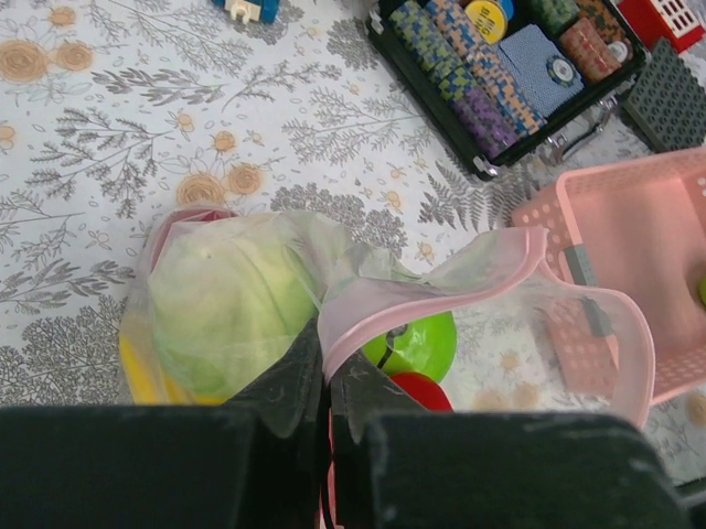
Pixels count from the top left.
[request] checking depth order, the point at (674, 128) or the point at (150, 251) nearer the camera?
[reply] Looks like the point at (150, 251).
[request] Determine whether the point at (345, 169) or the point at (376, 375) is closer to the camera.
[reply] The point at (376, 375).
[request] Which is farther away in this picture, the point at (106, 36) or the point at (475, 214)?
[reply] The point at (475, 214) is farther.
[request] The point at (280, 90) is how far from the camera?
[reply] About 45.0 cm from the camera.
